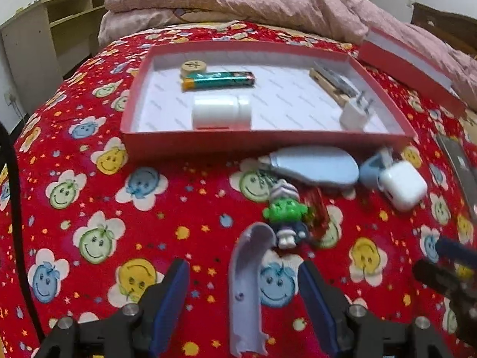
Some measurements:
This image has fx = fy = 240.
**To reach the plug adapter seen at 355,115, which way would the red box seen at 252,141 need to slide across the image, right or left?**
right

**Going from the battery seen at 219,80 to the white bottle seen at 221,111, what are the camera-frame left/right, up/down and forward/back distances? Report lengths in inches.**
right: 0 / down: 3 / back: 3

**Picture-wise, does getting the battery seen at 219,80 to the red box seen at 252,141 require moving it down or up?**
down

